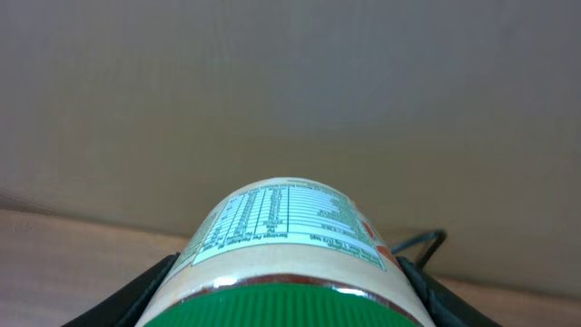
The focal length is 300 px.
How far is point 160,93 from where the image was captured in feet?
0.752

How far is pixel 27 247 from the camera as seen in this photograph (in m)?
0.310

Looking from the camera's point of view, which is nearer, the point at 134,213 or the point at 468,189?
the point at 468,189

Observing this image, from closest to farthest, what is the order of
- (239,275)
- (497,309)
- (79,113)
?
(239,275), (497,309), (79,113)

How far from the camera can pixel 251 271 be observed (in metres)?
0.059

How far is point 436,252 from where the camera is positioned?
0.250 metres

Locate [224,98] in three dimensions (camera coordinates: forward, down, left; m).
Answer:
(0.218, -0.047, 0.046)

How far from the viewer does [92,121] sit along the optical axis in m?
0.264

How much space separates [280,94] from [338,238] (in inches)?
5.91

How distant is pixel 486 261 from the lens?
0.791ft

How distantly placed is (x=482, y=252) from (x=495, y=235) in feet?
0.070

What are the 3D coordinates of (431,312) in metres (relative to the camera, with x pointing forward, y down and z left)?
(0.066, 0.034, -0.033)

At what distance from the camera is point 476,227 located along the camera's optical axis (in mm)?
225

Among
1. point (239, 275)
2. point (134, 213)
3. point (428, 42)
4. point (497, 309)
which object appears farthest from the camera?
point (134, 213)

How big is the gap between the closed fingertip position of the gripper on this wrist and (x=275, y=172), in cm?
15.3

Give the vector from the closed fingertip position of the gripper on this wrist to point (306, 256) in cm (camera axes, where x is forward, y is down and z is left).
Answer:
(-3.3, -1.5, -0.4)

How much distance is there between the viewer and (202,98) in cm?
22.2

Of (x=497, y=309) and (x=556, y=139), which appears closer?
(x=556, y=139)

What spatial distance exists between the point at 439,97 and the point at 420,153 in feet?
0.134

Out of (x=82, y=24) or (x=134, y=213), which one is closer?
(x=82, y=24)

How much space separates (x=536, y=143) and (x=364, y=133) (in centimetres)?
10.4

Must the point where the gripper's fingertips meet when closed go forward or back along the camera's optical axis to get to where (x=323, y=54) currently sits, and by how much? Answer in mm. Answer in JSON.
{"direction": "forward", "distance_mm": 88}

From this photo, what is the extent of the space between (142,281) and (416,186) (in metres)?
0.197

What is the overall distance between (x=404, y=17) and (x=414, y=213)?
14.5cm

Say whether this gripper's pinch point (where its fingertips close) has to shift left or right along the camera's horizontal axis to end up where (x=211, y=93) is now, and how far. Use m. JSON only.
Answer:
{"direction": "left", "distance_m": 0.056}

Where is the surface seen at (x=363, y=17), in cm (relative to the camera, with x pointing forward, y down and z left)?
(16.6, -8.2, -4.3)

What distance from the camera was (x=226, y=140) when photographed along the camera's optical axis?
0.784 feet
